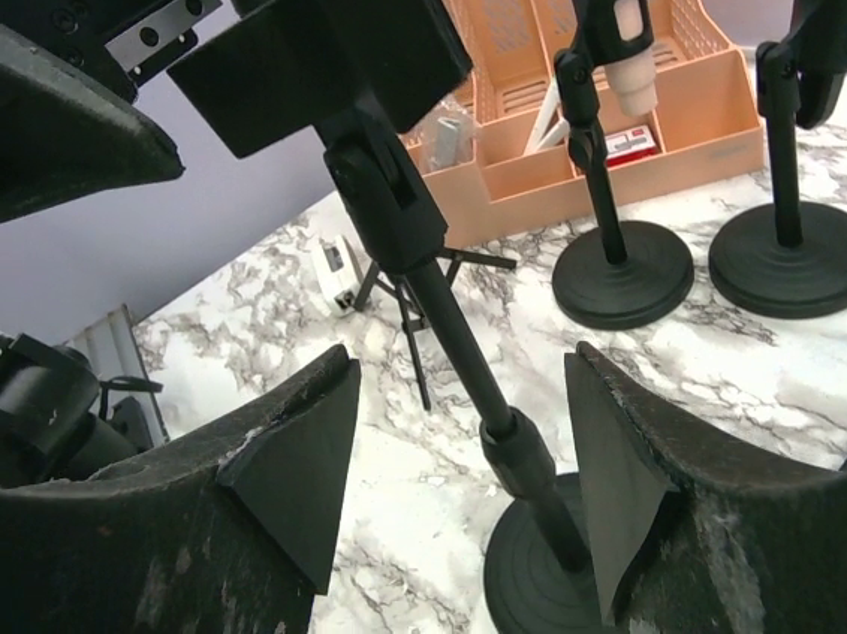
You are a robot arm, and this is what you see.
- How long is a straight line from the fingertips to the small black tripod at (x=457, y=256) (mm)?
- Approx. 342mm
